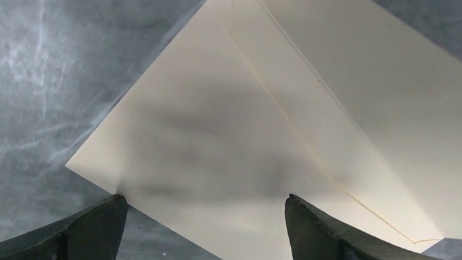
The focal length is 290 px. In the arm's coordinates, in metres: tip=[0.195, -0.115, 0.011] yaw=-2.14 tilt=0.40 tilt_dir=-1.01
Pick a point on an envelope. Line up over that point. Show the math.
Envelope: pixel (257, 115)
Where the gripper would land: (201, 189)
Offset right in the image ~ 0.026 m
Offset up in the image ~ 0.041 m
Image right, in the arm's axes = (cos(yaw), sin(yaw)) = (cos(-2.14), sin(-2.14)) = (-0.539, -0.842)
Image up, in the arm's axes = (-sin(yaw), cos(yaw)) = (0.842, -0.539)
Move = offset right * image right + offset up * image up = 0.026 * (-0.539, -0.842) + 0.041 * (0.842, -0.539) = (0.021, -0.044) m
New position = tip + move = (0.195, -0.115) + (0.021, -0.044) = (0.216, -0.159) m
Distance to move = sqrt(0.021**2 + (-0.044)**2) = 0.049 m
Already lined up (within 0.02 m)? 0.049 >= 0.02, so no
